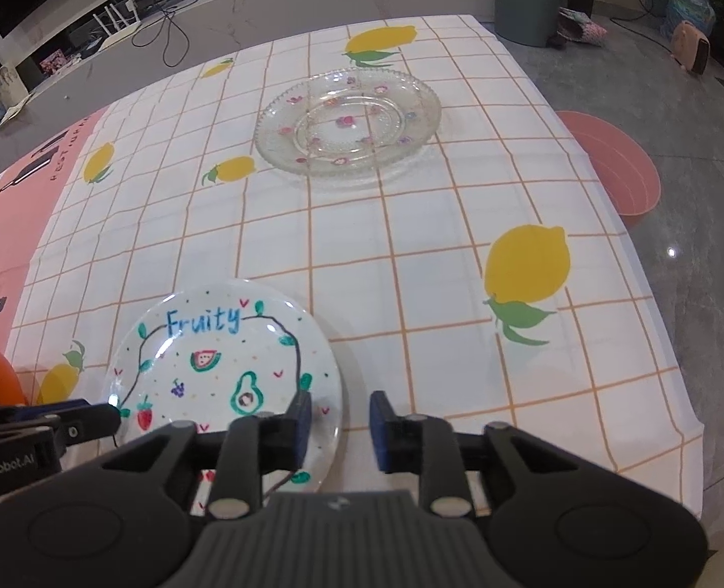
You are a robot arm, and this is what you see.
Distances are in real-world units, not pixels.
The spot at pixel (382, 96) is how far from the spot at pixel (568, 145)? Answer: The 3D distance between the spot at pixel (568, 145) and the spot at pixel (382, 96) comes to 0.164m.
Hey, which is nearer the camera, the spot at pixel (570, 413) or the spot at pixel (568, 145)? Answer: Between the spot at pixel (568, 145) and the spot at pixel (570, 413), the nearer to the camera turns out to be the spot at pixel (570, 413).
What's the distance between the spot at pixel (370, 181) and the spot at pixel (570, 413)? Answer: Straight-line distance, the spot at pixel (370, 181) to the spot at pixel (570, 413): 0.195m.
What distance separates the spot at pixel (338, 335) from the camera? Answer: The spot at pixel (338, 335) appears at a camera distance of 0.207m.
